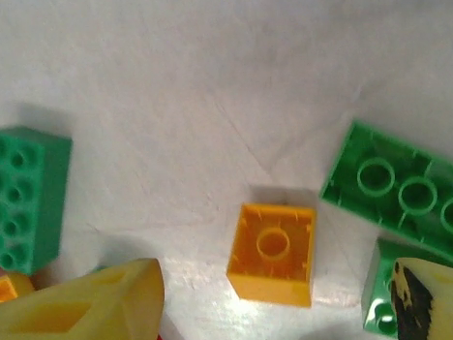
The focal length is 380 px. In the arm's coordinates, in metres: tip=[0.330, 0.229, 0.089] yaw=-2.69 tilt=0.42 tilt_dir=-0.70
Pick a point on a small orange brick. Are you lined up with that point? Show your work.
Small orange brick: pixel (273, 253)
Going straight down, the gripper lands at: (304, 206)
Offset right in the picture ≈ -0.010 m
Offset up in the picture ≈ -0.016 m
Picture right, in the arm's axes = (cos(yaw), sin(yaw)) = (cos(-2.69), sin(-2.69)) = (-0.900, -0.436)
Picture up, in the arm's axes = (-sin(yaw), cos(yaw)) = (0.436, -0.900)
Move = offset right × picture right + offset up × picture up = -0.010 × (-0.900, -0.436) + (-0.016) × (0.436, -0.900) = (0.002, 0.019) m
Goal = tip + move = (0.330, 0.229) + (0.002, 0.019) = (0.332, 0.248) m
Distance to move = √(0.002² + 0.019²) = 0.019 m
Lined up (within 0.02 m)? 0.019 < 0.02, so yes
